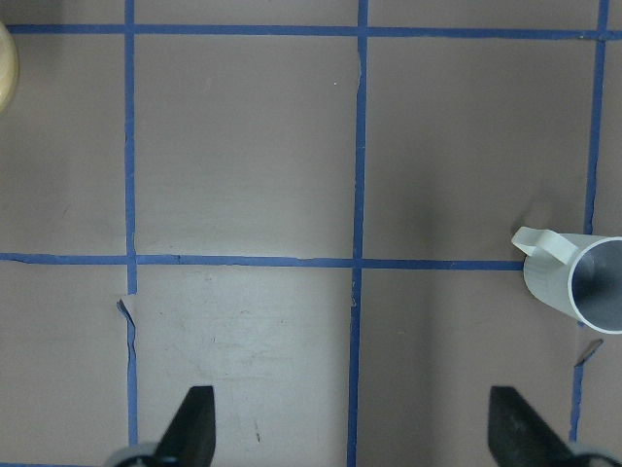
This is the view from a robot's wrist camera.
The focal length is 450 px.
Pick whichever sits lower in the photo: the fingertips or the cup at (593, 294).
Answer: the fingertips
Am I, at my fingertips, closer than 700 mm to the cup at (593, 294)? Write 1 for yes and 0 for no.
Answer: 1
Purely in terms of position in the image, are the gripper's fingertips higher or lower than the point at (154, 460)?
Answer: higher
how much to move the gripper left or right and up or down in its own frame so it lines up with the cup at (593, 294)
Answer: right 273 mm / down 37 mm
